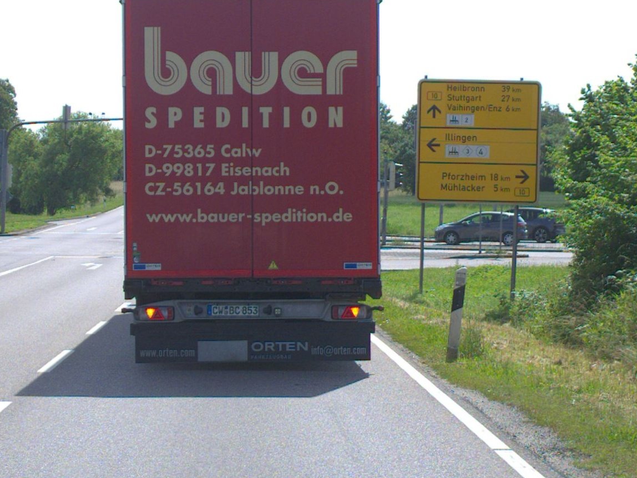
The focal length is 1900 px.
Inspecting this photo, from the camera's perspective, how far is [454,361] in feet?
66.1

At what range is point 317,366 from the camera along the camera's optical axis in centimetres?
1965

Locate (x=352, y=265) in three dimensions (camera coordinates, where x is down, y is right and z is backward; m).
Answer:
(0.26, 0.33, -18.55)

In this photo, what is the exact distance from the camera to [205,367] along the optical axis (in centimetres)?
1913

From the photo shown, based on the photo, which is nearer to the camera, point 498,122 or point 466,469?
point 466,469

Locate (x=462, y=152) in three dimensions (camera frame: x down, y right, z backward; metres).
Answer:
(-1.77, 2.96, -39.14)

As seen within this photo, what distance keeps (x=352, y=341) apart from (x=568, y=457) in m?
6.38

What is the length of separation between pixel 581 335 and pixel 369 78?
37.8 feet

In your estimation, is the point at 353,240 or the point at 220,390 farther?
the point at 353,240

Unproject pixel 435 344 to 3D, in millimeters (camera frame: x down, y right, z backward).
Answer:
(1257, 1400, -22874)

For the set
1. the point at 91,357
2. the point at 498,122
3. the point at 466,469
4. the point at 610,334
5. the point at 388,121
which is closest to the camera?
the point at 466,469

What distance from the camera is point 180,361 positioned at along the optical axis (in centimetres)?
1865

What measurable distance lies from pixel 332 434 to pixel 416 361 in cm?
683

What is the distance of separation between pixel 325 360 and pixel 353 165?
1914 mm

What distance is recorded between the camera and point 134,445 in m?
12.8

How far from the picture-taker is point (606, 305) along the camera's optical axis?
28.7 m

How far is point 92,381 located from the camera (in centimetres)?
1772

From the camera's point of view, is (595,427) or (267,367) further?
(267,367)

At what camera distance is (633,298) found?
26117 millimetres

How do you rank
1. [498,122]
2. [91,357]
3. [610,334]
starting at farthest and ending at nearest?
[498,122], [610,334], [91,357]

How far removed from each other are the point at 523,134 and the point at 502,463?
27381mm

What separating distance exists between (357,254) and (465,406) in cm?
328

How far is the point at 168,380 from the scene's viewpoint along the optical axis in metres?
17.9
